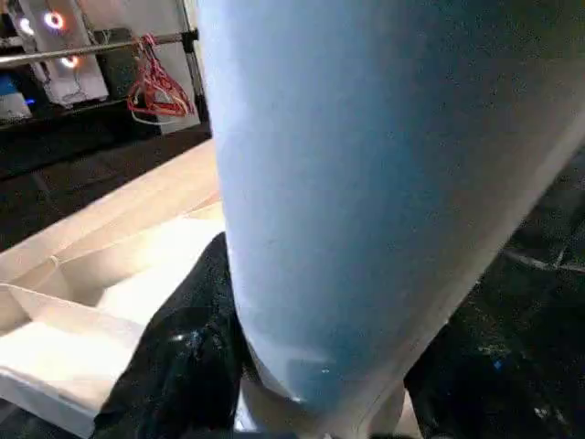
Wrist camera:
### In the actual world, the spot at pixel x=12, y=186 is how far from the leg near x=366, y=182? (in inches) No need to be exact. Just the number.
28

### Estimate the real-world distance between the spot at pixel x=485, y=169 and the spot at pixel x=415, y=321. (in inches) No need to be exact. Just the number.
1

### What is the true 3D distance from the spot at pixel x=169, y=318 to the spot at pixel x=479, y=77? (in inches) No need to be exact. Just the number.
3

